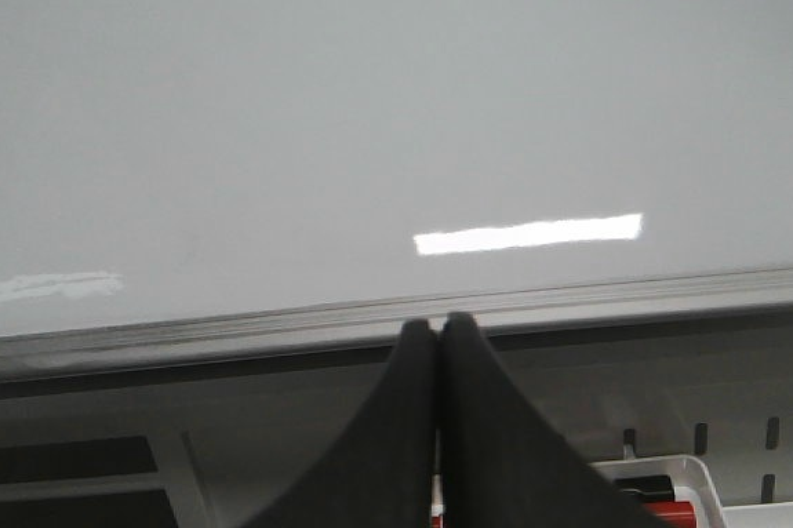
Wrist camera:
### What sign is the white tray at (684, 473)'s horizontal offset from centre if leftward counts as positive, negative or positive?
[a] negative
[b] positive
[a]

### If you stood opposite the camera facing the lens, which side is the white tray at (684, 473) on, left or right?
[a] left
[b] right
[a]

